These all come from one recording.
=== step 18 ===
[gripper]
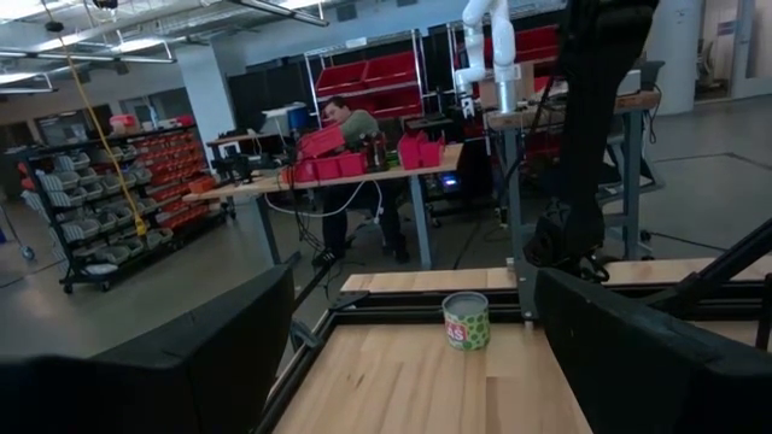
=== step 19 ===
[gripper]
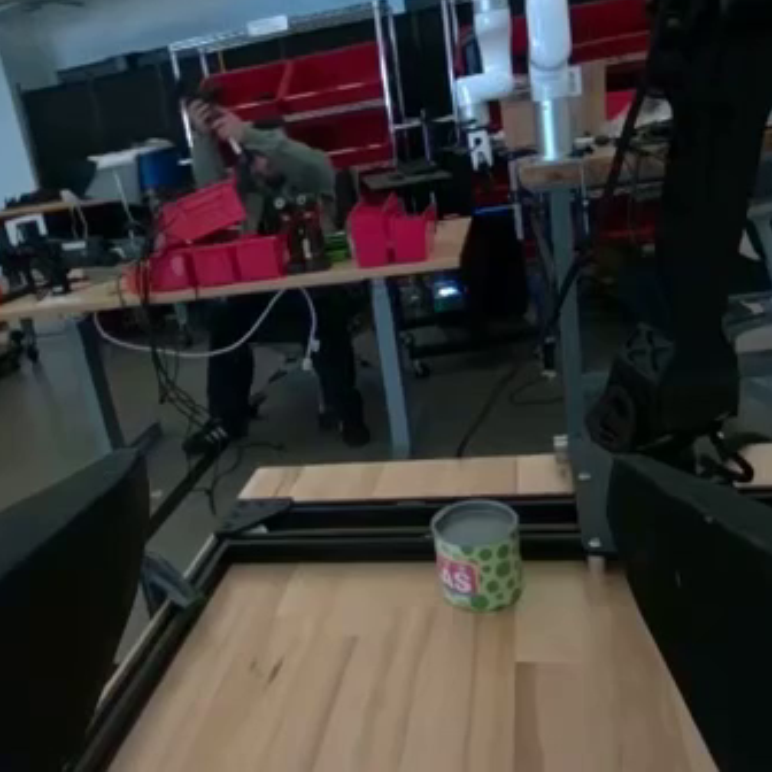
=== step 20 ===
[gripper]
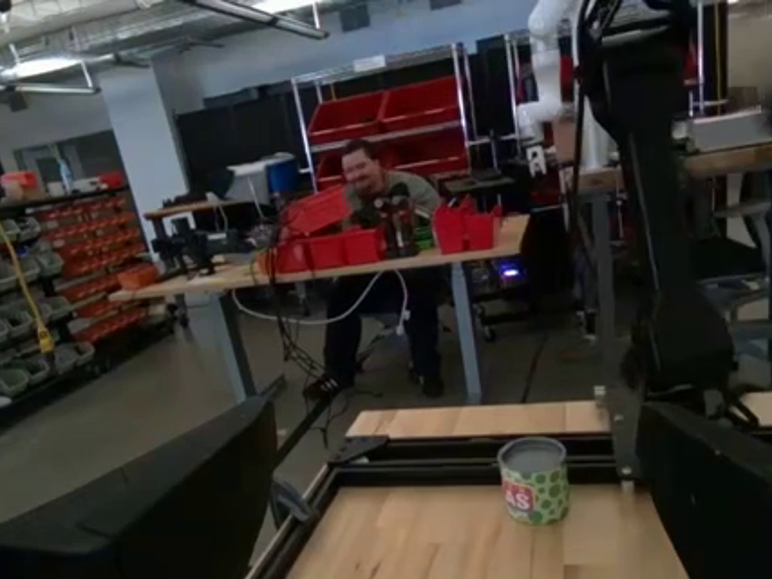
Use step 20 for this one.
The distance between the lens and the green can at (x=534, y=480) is 531 mm.
